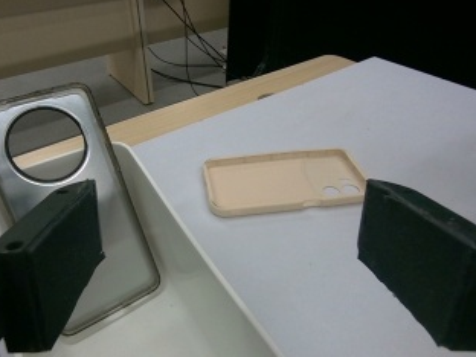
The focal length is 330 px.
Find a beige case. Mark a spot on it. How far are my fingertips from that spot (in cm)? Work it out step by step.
Where the fingertips would meet: at (232, 196), depth: about 11.4 cm
Beige case: at (276, 182), depth: about 35.7 cm
Ahead = object depth - fingertip depth = 35.7 - 11.4 = 24.3 cm
Right of the fingertips: about 6.9 cm
Down from the fingertips: about 0.1 cm
Total distance = sqrt(ahead^2 + right^2 + down^2) = sqrt(24.3^2 + 6.9^2 + 0.1^2) = 25.3 cm
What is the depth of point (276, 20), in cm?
141.1
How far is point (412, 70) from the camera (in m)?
0.571
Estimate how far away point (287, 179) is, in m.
0.359
